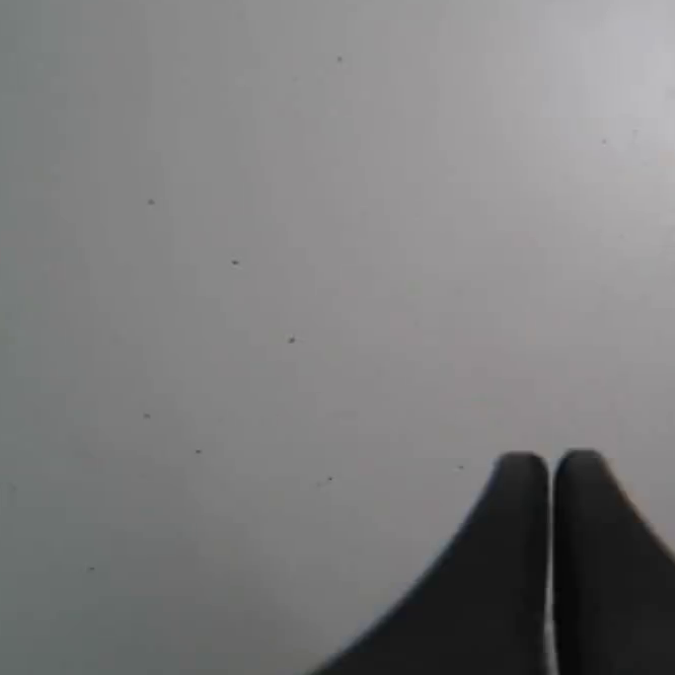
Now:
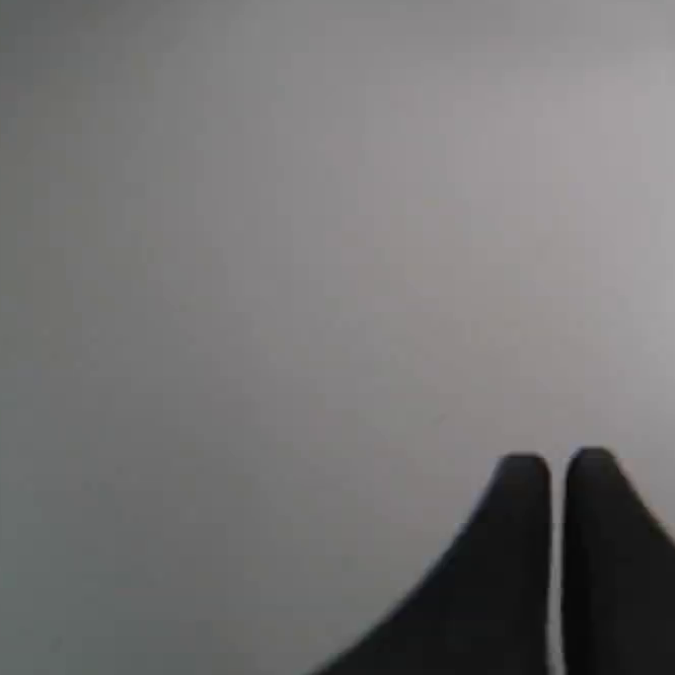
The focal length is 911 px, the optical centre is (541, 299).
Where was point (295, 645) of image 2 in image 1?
[95, 529]
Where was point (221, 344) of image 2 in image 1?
out of view
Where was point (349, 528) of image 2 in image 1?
[133, 416]
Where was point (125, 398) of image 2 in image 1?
out of view
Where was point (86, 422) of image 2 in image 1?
out of view
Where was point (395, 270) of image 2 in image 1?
[146, 140]
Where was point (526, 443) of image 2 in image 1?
[307, 319]
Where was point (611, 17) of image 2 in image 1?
out of view
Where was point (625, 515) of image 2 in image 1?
on the gripper
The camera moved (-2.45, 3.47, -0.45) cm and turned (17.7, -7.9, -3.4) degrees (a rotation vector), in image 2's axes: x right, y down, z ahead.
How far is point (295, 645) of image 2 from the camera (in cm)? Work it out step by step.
In image 1: (95, 529)
Lens distortion: small
With the camera's turn undone = (95, 529) rotated by (-17.7, 7.9, 3.4) degrees = (174, 812)
Parallax in y = 812 − 645 = 167 px
Pixels from centre = 812 − 299 = 513 px
Depth = (focal length × move down − pixels from centre × move ahead) / parallax = (911 × 3.47 − 513 × (-0.45)) / 167 = (3161.17 − (-230.85)) / 167 = 3392.02 / 167 = 20.3 cm
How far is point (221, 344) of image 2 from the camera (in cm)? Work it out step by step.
In image 1: out of view, so can't triangulate
Estimated depth ≈ 22.9 cm
